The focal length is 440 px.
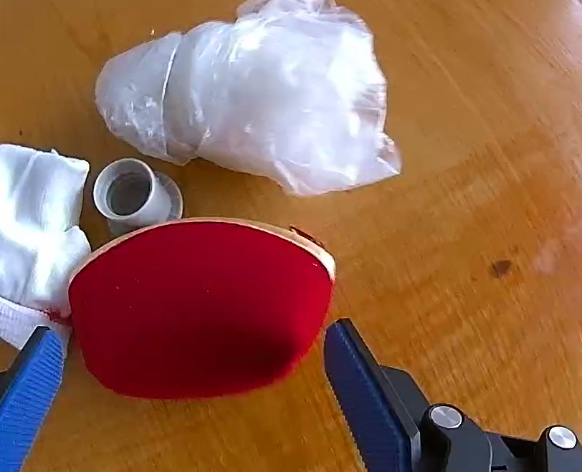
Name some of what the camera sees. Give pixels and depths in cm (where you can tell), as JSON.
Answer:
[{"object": "crumpled clear bag", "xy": [266, 94]}, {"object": "small tape roll", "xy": [133, 198], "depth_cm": 15.6}, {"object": "red pouch", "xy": [201, 295], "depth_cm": 12.4}, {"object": "round wooden table", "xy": [481, 345], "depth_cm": 15.8}, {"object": "white sock", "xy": [22, 216], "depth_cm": 14.4}]

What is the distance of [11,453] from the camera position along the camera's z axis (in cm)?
6.9

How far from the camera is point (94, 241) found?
163 mm

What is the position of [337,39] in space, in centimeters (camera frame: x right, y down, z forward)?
(1.9, -6.8, 14.3)

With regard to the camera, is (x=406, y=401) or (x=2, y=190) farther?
(x=2, y=190)

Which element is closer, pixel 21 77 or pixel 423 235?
pixel 423 235

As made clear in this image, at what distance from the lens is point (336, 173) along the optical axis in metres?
0.144

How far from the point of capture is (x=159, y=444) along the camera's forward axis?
0.147m

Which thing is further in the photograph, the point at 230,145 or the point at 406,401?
the point at 230,145

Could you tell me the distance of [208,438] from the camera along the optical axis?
148 millimetres

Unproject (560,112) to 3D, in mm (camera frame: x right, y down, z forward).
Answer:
(139, -58, 185)

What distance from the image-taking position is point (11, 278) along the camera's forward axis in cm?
14.1

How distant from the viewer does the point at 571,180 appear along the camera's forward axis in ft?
0.575

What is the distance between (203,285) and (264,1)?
0.365 ft

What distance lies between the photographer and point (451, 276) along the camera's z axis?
6.48 inches

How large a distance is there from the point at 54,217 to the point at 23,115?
8.1cm

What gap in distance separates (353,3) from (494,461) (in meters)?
0.203

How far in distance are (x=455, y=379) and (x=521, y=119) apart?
0.119 meters
